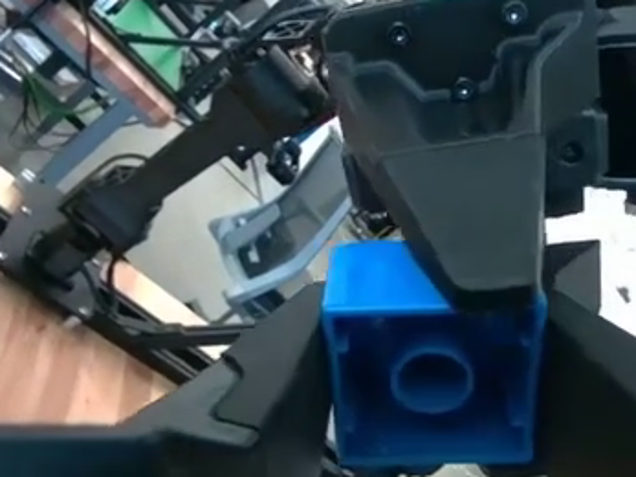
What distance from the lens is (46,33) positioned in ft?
5.127

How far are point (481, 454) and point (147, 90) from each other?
65.84 inches

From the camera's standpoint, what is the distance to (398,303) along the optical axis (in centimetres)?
9.1

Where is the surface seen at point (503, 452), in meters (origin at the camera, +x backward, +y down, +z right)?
(-0.101, 0.037, 0.032)

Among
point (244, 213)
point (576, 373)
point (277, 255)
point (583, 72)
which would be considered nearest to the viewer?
point (576, 373)

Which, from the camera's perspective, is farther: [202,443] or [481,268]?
[481,268]

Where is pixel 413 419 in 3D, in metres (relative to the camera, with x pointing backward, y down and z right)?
(-0.103, 0.031, 0.017)

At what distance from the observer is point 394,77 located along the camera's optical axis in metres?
0.159

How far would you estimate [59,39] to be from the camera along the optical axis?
60.85 inches

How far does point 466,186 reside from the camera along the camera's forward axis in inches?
4.15

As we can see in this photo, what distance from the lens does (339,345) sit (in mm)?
94

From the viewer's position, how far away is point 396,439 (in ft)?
0.339

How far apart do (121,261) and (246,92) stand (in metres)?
0.443

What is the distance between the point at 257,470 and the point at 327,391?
1.19 inches

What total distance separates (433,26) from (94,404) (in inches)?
24.08

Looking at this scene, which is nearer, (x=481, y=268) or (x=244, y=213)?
(x=481, y=268)

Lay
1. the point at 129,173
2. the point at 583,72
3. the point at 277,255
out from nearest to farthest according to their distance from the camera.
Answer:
1. the point at 583,72
2. the point at 129,173
3. the point at 277,255

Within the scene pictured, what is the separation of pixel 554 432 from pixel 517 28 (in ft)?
0.351

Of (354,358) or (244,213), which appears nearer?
(354,358)

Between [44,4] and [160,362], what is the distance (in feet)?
3.710

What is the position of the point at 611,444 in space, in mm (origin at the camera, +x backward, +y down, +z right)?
(-71, 25, 36)

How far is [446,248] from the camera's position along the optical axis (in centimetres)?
9.2

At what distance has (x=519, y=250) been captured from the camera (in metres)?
0.089
